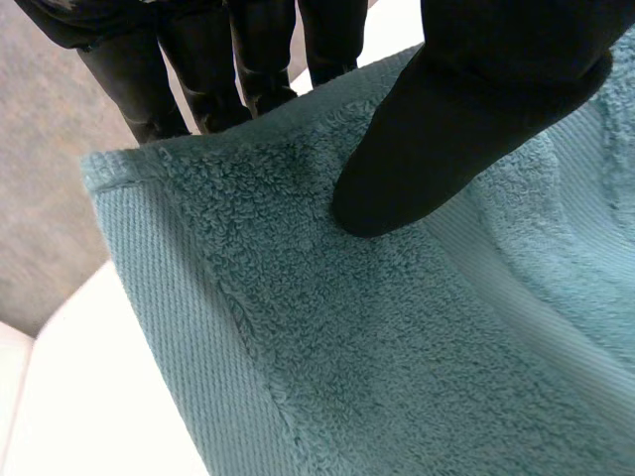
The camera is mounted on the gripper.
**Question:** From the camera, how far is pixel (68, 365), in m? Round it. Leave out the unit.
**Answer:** 0.44

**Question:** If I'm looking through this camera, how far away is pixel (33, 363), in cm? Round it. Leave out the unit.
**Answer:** 52

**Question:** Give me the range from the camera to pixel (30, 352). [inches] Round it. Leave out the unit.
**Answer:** 22

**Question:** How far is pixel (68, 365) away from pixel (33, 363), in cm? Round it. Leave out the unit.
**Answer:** 13

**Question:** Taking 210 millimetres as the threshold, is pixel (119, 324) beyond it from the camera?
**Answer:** Yes.

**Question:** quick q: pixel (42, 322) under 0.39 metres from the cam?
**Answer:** No.

